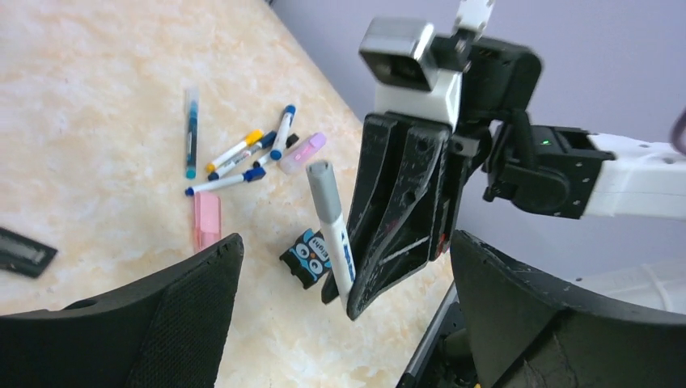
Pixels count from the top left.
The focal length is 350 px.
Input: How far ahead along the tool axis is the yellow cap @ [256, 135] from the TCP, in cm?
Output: 27.6cm
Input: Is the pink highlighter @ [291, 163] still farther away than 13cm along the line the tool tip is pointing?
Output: Yes
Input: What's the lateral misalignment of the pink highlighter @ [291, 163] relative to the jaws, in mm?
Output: Left by 78mm
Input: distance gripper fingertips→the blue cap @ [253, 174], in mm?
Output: 296mm
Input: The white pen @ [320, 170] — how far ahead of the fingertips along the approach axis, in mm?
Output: 29mm
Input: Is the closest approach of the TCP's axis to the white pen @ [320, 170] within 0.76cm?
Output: No
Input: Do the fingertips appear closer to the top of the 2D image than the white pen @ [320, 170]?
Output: No
